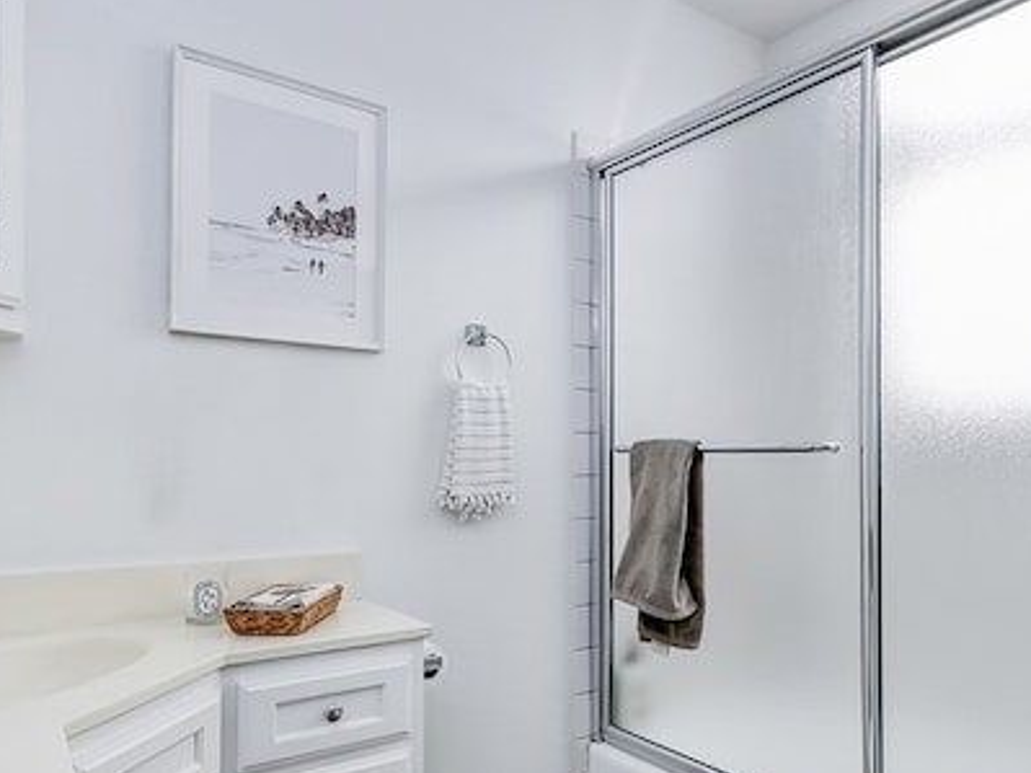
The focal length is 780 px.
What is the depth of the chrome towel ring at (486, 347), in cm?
202.9
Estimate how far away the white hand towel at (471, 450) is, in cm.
197.5
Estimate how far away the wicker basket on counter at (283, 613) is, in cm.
141.6
